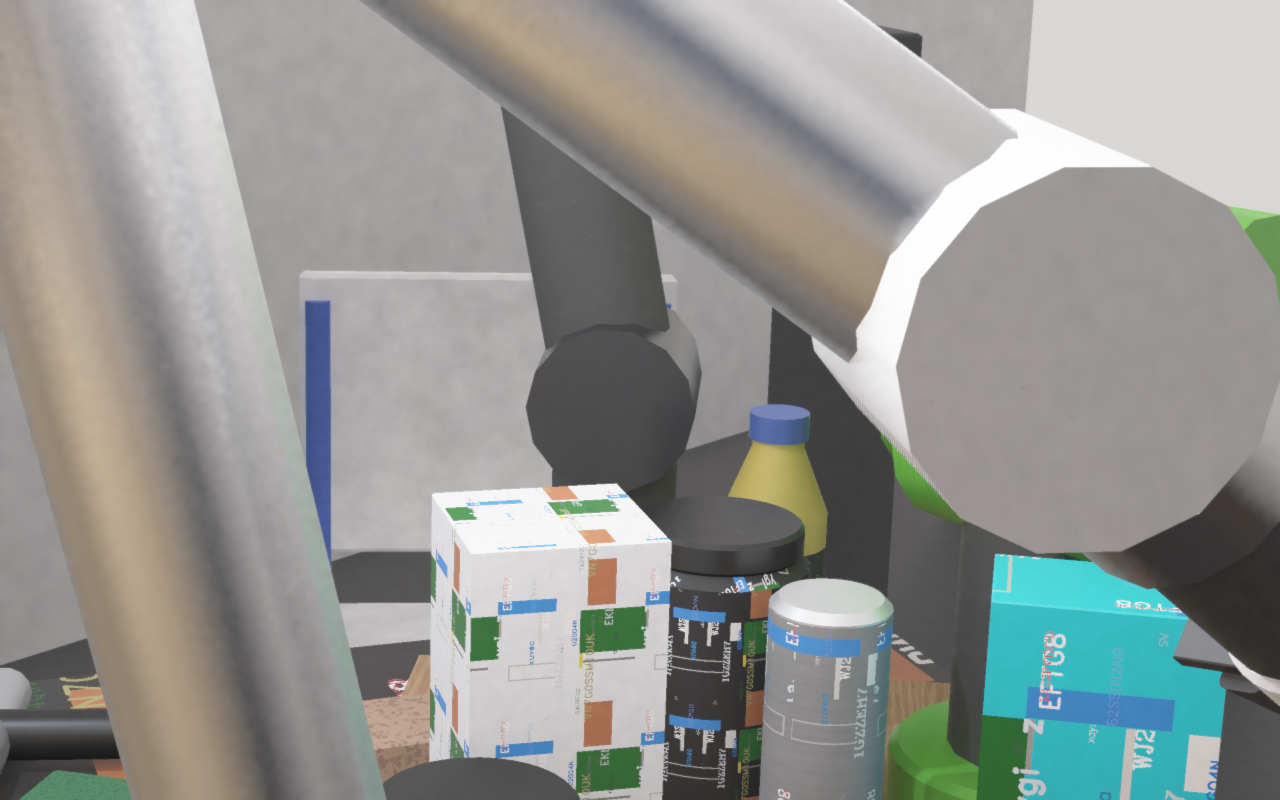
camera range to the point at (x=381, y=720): 39 inches.
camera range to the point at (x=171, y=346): 20 inches.
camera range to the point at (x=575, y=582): 31 inches.
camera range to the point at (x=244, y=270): 21 inches.
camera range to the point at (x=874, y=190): 18 inches.
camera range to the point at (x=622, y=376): 43 inches.
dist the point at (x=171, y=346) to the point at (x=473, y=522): 12 inches.
